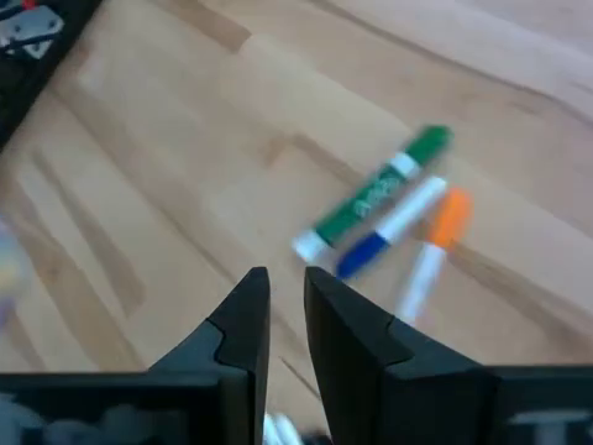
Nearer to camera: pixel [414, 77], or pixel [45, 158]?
pixel [414, 77]
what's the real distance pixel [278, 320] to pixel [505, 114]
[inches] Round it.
8in
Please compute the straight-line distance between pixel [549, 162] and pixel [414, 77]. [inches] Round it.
4in
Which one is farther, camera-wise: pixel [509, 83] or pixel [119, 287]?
pixel [119, 287]
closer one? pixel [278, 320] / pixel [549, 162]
pixel [549, 162]
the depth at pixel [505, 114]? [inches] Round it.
10in
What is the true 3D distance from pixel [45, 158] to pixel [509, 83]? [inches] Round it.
17in
